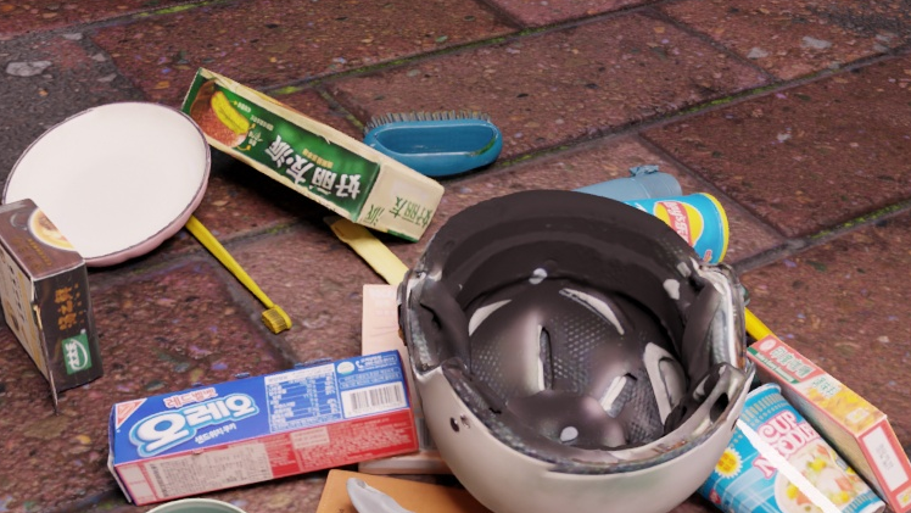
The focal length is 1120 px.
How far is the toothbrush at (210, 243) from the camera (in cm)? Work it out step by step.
Edge pixels: (186, 222), (286, 330)
Real size across the view ≈ 13.0 cm
Size in the image = √((286 - 186)² + (330 - 222)²) = 147 px
Depth = focal length × real size / size in the image = 1120 × 13.0 / 147 = 99.0 cm
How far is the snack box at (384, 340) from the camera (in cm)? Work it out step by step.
Edge pixels: (395, 286), (393, 474)
Real size across the view ≈ 14.3 cm
Size in the image = √((395 - 393)² + (474 - 286)²) = 188 px
Depth = focal length × real size / size in the image = 1120 × 14.3 / 188 = 85.2 cm
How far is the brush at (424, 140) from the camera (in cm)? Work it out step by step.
Edge pixels: (364, 143), (502, 137)
Real size across the view ≈ 13.8 cm
Size in the image = √((502 - 364)² + (143 - 137)²) = 138 px
Depth = focal length × real size / size in the image = 1120 × 13.8 / 138 = 112.0 cm
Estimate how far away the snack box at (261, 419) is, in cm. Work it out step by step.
Edge pixels: (106, 462), (410, 403)
Real size across the view ≈ 21.6 cm
Size in the image = √((410 - 106)² + (462 - 403)²) = 310 px
Depth = focal length × real size / size in the image = 1120 × 21.6 / 310 = 78.0 cm
